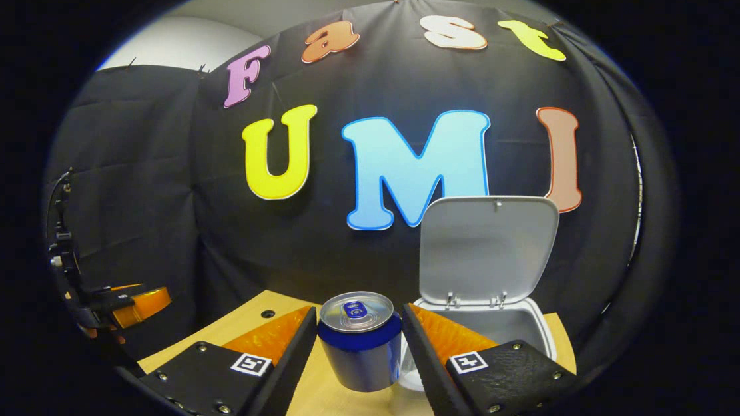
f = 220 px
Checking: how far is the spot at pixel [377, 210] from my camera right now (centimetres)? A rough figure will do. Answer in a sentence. Looking through the camera, the spot at pixel [377, 210] is about 50 cm away.
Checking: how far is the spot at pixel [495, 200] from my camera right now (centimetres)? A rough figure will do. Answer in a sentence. Looking through the camera, the spot at pixel [495, 200] is about 22 cm away.
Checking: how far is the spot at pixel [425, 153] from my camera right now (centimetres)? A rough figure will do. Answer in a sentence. Looking through the camera, the spot at pixel [425, 153] is about 44 cm away.
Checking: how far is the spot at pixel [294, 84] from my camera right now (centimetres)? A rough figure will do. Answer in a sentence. Looking through the camera, the spot at pixel [294, 84] is about 53 cm away.
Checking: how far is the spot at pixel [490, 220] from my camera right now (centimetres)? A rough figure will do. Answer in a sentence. Looking through the camera, the spot at pixel [490, 220] is about 23 cm away.
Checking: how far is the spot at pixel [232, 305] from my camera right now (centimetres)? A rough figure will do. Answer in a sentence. Looking through the camera, the spot at pixel [232, 305] is about 76 cm away.
